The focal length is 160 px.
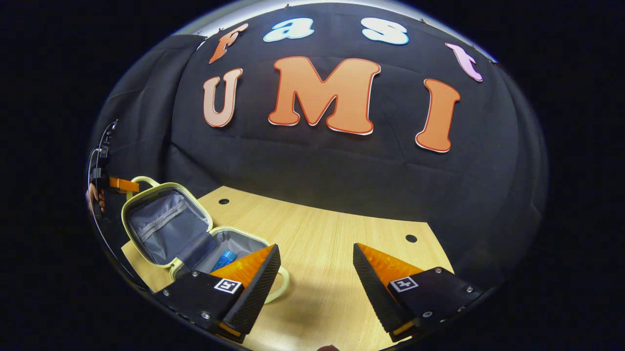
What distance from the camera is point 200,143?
2.142 ft

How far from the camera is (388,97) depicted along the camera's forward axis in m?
0.389

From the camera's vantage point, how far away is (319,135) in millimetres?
509

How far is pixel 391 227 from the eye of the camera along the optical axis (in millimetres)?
578

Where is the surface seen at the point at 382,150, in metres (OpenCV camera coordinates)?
(0.222, -0.112, 0.481)

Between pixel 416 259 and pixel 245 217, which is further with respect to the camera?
pixel 245 217

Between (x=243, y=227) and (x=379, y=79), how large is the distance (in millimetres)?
741

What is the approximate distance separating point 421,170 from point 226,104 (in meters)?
0.837

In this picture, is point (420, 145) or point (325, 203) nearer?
point (420, 145)

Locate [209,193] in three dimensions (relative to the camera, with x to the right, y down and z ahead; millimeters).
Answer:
(-563, 79, 691)

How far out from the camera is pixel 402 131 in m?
0.432

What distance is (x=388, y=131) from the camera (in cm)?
44.5

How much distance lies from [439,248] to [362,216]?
15.50 inches

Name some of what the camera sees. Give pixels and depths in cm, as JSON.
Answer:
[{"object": "wooden table", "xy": [332, 253], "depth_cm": 43.9}, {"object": "small cream suitcase", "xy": [195, 239], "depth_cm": 31.6}]

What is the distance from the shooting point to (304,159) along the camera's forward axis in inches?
22.43

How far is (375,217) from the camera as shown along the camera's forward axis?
63.1 centimetres

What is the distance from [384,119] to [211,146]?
77.2cm
